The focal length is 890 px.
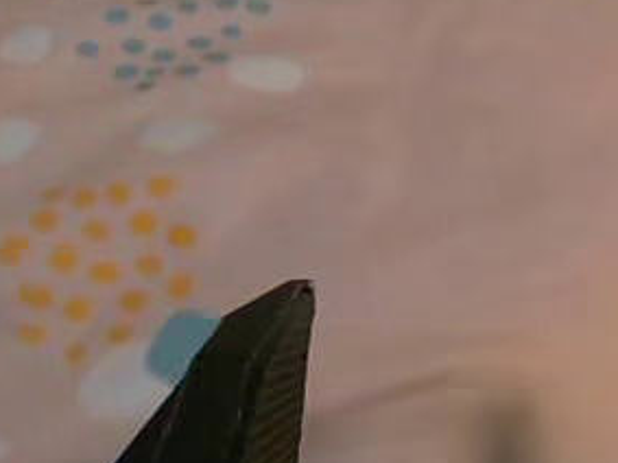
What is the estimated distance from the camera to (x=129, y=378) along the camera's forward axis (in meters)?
0.239

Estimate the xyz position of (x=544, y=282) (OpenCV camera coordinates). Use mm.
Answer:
(61, 13, 224)

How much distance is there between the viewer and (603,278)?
223mm

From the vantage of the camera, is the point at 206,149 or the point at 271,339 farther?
the point at 206,149

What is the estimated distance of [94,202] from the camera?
0.262 meters

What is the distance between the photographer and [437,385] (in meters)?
0.213

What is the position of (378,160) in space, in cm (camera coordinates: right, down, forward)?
(2.0, -2.1, 25.6)

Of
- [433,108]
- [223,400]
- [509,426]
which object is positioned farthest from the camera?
[433,108]

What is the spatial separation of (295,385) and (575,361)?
0.410 ft

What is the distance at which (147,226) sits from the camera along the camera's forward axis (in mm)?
255

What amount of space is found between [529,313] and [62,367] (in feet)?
0.405

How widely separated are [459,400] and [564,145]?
91mm

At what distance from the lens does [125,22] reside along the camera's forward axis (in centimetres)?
30.5

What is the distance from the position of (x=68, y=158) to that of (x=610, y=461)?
0.174 meters

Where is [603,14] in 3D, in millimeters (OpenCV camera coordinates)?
(106, -78, 305)

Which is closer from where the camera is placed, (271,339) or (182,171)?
(271,339)

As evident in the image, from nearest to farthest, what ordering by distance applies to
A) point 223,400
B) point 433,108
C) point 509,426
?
point 223,400 → point 509,426 → point 433,108

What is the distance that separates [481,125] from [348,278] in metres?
0.067

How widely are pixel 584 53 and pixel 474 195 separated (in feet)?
0.262

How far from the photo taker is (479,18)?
0.974 feet

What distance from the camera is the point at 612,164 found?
0.250 metres

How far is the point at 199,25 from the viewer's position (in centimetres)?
30.1
